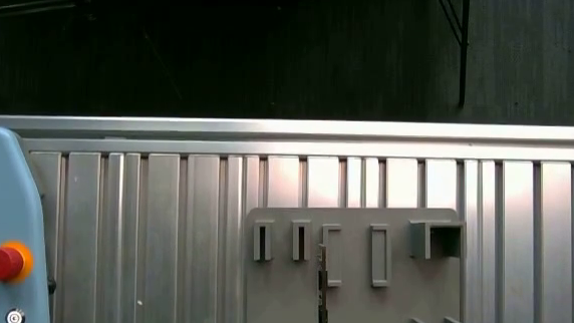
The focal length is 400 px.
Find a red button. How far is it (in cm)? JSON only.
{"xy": [2, 262], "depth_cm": 32.9}
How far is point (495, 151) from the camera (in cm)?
40.0
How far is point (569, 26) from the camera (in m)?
1.252
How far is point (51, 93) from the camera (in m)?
1.194
